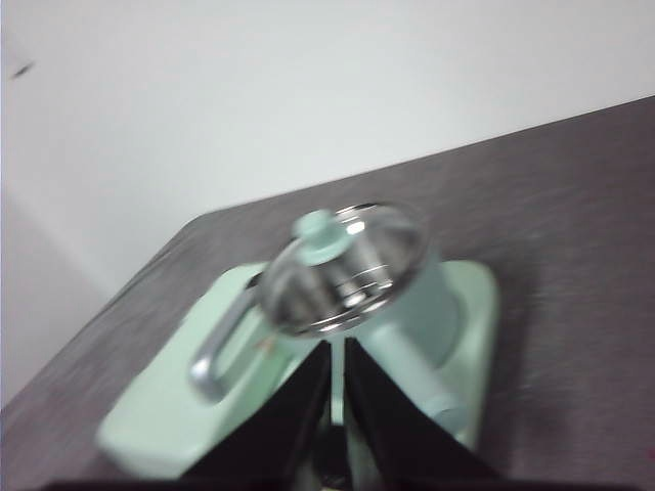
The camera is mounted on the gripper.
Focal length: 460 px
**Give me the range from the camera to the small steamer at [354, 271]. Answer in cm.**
I'd estimate 40.3cm.

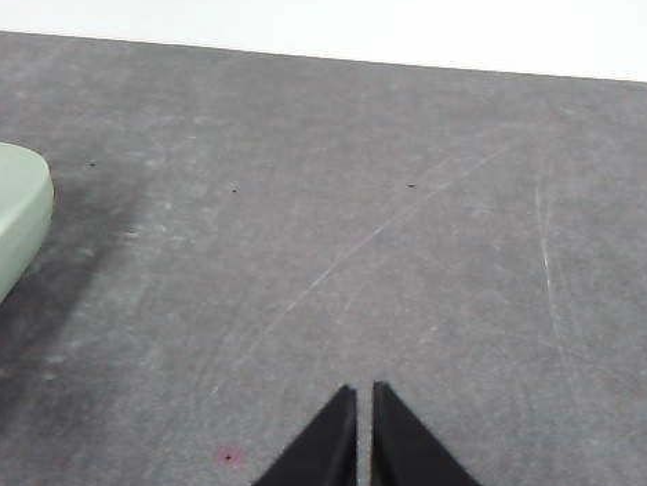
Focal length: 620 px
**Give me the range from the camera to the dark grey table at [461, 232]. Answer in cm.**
I'd estimate 39.7cm.

